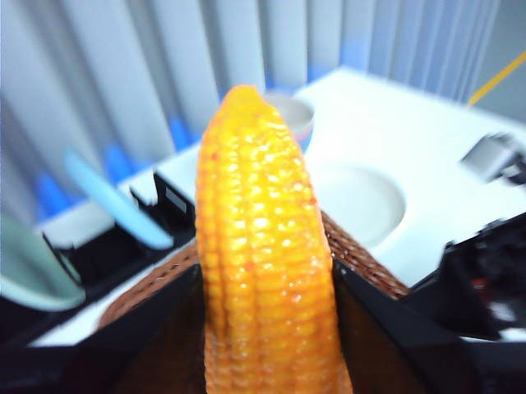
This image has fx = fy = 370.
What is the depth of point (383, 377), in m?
0.087
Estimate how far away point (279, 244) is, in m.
0.110
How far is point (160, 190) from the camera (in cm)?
64.4
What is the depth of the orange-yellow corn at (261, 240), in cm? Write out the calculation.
Real span ≈ 4.2 cm
Edge pixels: (197, 245), (326, 237)
Span in pixels = √((326 − 197)² + (245 − 237)²) = 129 px
Distance from the camera = focal length × real span ÷ span in pixels = 370 × 4.2 ÷ 129 = 12.0 cm
